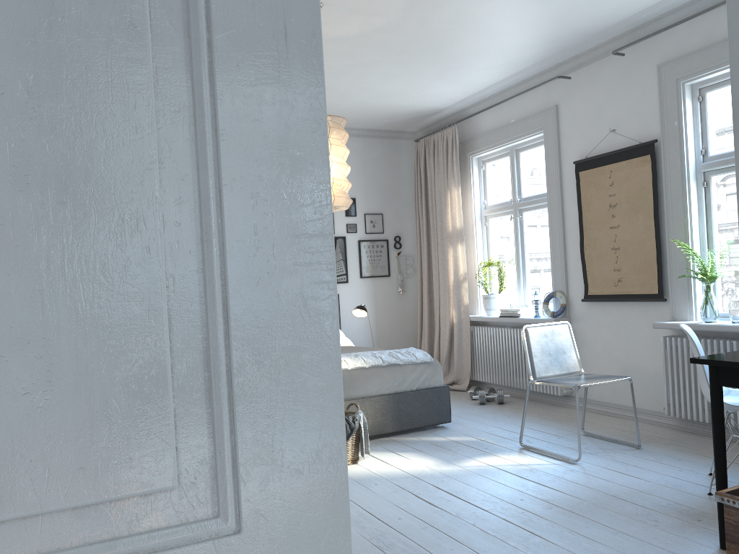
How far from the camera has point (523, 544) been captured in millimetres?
2677

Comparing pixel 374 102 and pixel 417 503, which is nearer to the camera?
pixel 417 503

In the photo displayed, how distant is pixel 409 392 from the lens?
4734mm

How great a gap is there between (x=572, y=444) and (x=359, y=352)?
1682mm

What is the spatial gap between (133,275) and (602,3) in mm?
4238

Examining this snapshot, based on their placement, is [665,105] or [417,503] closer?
[417,503]

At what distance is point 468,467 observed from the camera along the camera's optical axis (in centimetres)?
382

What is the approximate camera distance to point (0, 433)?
559 mm

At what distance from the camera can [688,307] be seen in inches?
170

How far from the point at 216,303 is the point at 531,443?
3.98m

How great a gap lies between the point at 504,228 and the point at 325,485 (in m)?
5.79

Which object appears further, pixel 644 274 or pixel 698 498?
pixel 644 274

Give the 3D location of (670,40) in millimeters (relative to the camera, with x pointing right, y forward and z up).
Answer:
(2055, 4364, 1697)

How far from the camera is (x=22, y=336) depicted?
1.86 feet

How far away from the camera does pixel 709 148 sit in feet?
14.0

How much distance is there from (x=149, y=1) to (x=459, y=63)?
186 inches

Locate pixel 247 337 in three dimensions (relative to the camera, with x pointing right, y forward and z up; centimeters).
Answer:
(-13, 66, -5)

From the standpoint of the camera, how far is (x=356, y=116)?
6430mm

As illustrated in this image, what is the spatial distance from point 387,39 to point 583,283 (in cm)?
246

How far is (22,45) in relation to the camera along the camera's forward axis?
0.57 m

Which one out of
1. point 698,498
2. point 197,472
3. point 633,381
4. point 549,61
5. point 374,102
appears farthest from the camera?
point 374,102

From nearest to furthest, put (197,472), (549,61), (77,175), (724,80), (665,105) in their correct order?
(77,175) → (197,472) → (724,80) → (665,105) → (549,61)

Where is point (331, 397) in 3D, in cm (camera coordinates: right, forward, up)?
(-4, 70, -12)
